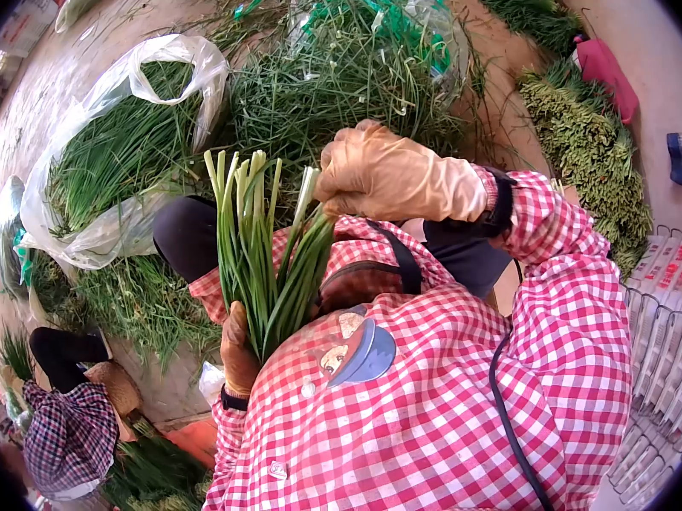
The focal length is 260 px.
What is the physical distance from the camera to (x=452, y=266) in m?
0.428

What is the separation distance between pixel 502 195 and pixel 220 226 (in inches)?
10.07

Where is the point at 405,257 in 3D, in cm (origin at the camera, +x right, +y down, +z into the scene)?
(8.6, 0.3, 34.5)

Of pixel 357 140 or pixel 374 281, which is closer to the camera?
pixel 357 140

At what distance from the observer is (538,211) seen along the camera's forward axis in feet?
0.591

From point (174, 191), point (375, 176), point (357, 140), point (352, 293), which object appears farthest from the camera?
point (174, 191)

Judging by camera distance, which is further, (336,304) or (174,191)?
(174,191)

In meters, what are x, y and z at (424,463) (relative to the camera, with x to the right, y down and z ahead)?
(0.351, 0.887, 0.817)

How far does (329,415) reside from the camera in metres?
0.162

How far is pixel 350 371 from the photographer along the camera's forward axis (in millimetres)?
192

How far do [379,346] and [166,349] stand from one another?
0.934 m

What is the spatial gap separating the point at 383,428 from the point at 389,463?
3.345ft

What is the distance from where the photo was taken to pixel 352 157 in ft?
0.661

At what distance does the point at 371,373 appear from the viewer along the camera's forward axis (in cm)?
18.6

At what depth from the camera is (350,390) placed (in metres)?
0.176

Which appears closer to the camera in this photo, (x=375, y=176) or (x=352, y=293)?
(x=375, y=176)

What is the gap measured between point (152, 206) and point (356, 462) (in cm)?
58.9

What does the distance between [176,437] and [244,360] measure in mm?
1139

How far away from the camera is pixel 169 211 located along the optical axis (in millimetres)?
293

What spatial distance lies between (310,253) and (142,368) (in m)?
1.077

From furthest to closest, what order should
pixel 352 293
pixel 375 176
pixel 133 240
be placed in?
pixel 133 240
pixel 352 293
pixel 375 176

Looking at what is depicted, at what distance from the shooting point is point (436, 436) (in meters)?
0.129

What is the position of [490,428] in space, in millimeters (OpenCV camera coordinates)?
(93, 109, 119)
